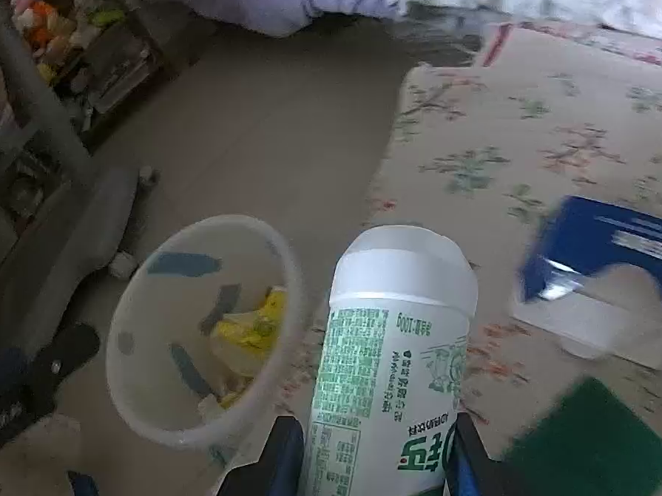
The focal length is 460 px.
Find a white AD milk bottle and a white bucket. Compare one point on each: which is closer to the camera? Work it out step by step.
White AD milk bottle: pixel (406, 287), depth ≈ 10.3 cm
White bucket: pixel (221, 264), depth ≈ 40.0 cm
Comparison: 10.3 < 40.0
Closer to the camera: white AD milk bottle
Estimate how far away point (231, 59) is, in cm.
125.8
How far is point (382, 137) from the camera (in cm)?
80.5
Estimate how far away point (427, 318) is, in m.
0.103
